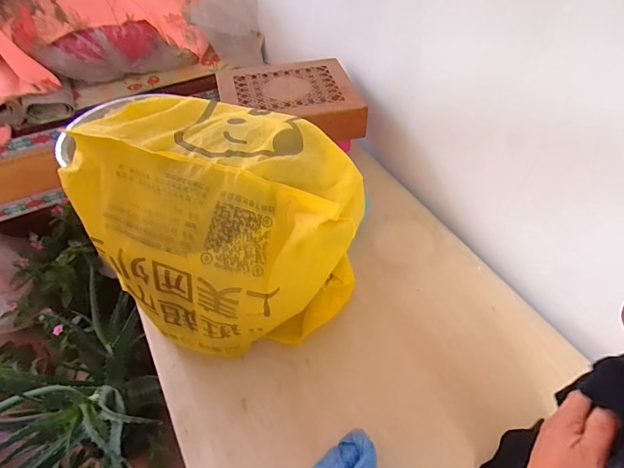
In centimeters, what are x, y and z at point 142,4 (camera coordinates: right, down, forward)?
(-49.8, -67.7, 119.1)

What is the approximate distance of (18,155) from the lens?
4.319 ft

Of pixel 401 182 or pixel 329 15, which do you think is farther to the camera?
pixel 329 15

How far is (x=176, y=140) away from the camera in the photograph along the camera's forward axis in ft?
1.744

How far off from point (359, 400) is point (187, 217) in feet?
1.197

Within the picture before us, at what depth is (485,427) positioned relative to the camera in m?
0.561

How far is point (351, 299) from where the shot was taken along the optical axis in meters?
0.688

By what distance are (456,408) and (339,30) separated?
3.087ft

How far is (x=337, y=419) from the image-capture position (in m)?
0.576

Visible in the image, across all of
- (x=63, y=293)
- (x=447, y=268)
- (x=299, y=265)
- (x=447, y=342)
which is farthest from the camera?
(x=63, y=293)

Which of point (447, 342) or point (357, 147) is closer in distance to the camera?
point (447, 342)

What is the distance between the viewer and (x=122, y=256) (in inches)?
20.21

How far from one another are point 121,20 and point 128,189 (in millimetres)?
928

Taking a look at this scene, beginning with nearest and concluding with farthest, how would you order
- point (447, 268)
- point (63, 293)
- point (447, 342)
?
point (447, 342), point (447, 268), point (63, 293)

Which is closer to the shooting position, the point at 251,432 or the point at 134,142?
the point at 134,142

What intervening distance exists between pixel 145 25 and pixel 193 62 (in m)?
0.189

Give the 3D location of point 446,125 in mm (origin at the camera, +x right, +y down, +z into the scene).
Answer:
(266, -213, 768)

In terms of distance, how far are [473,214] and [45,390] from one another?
0.913 m

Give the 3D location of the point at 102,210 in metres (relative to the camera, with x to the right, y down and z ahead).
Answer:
(-0.265, -0.030, 0.513)

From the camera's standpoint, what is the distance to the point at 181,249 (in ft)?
1.595

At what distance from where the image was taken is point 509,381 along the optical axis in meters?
0.603

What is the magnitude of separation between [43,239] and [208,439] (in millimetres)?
1146

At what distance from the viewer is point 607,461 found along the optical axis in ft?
1.033
